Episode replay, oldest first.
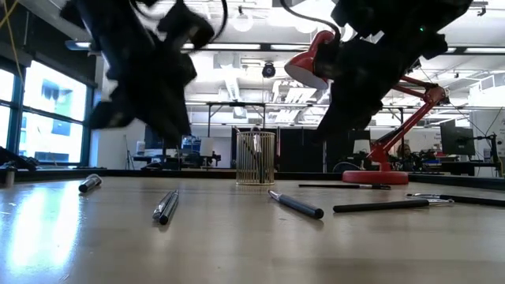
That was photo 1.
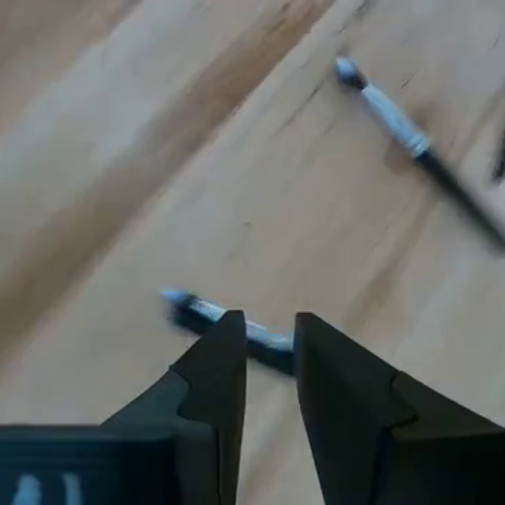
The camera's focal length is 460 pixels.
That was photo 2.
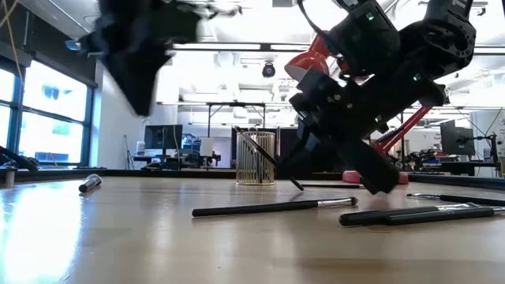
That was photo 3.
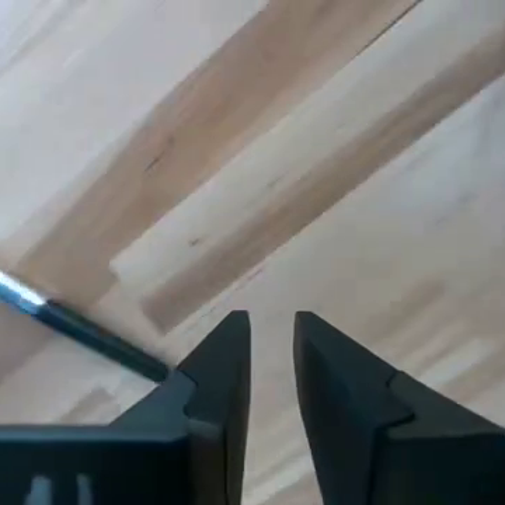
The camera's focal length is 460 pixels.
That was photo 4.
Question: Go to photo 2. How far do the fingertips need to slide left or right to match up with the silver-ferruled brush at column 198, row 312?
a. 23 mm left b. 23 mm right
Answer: a

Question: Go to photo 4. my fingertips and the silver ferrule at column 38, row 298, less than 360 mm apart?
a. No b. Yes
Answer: b

